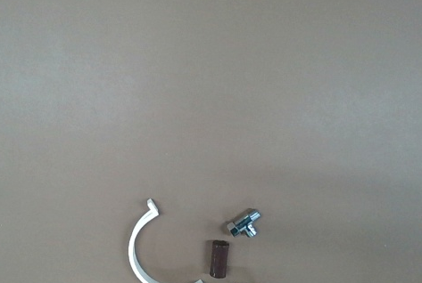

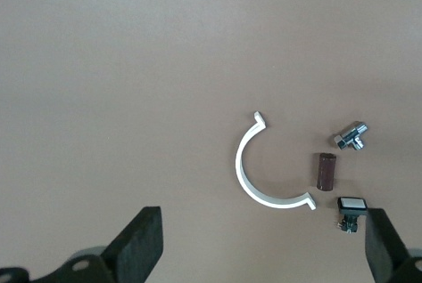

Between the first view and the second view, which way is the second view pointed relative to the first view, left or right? left
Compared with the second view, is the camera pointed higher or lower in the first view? higher
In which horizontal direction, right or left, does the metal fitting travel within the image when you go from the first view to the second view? right
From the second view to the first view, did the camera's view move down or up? up
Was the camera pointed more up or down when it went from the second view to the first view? up
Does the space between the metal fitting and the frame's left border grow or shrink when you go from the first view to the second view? grow
